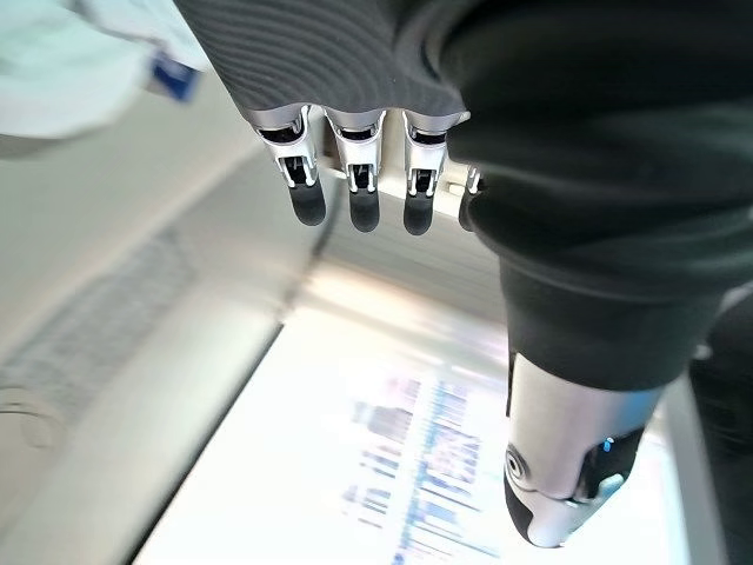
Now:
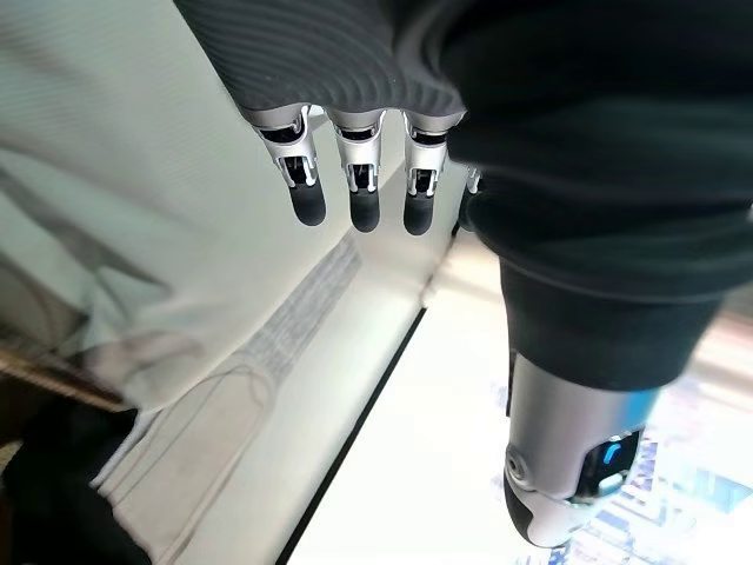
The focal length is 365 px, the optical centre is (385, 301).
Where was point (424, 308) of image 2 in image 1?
[281, 326]
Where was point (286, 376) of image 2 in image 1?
[88, 410]
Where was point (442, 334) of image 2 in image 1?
[299, 352]
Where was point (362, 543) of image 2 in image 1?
out of view
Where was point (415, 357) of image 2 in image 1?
[270, 376]
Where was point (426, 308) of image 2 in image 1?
[284, 326]
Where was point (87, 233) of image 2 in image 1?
out of view
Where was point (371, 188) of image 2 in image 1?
on the gripper
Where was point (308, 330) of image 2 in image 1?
[122, 354]
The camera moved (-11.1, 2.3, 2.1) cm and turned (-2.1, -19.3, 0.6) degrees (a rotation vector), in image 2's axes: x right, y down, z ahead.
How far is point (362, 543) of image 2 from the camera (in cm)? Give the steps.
In image 1: out of view, so can't triangulate
Depth by eye ≈ 179.8 cm
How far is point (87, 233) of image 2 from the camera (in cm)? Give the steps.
In image 1: out of view, so can't triangulate
Depth by eye ≈ 33.0 cm
